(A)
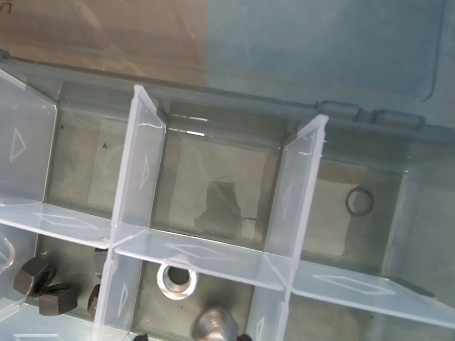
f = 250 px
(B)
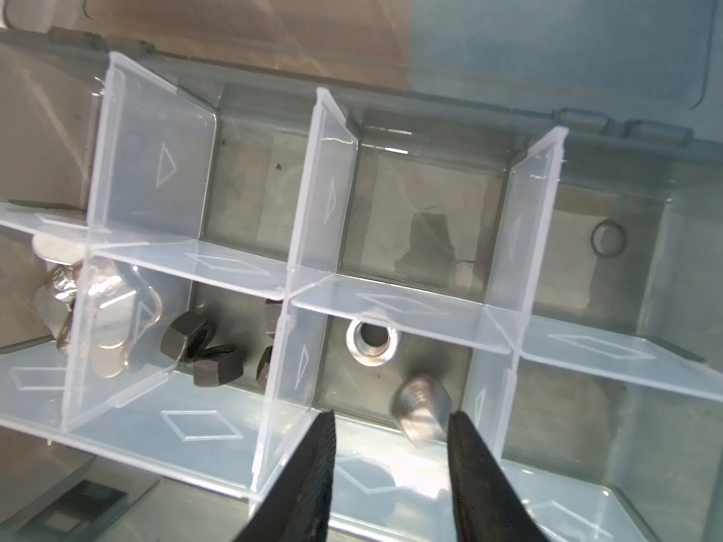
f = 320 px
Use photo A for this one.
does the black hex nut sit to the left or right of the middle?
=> left
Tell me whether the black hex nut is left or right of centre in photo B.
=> left
